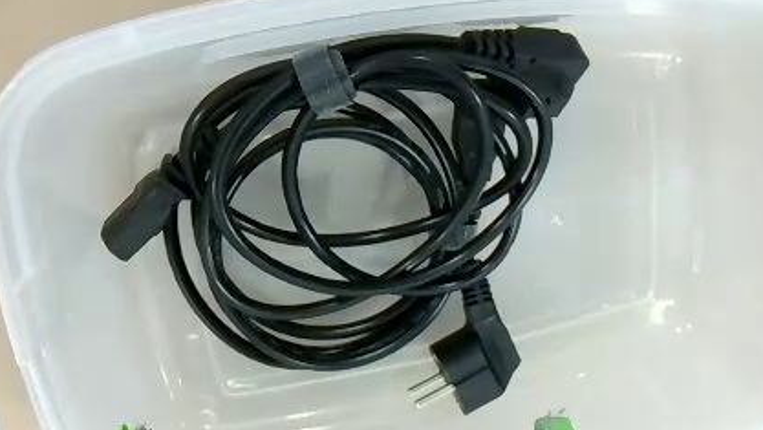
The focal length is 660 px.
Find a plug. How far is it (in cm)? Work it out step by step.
Position in the image: (478, 359)
Endpoints: (443, 339), (510, 377)
Span in pixels = sqrt((510 - 443)^2 + (377 - 339)^2) = 77 px
True span ≈ 3.5 cm
Depth = focal length * true span / span in pixels = 660 * 3.5 / 77 = 30.0 cm
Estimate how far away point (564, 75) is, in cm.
25.2
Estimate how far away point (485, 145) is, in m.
0.24
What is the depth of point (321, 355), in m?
0.28
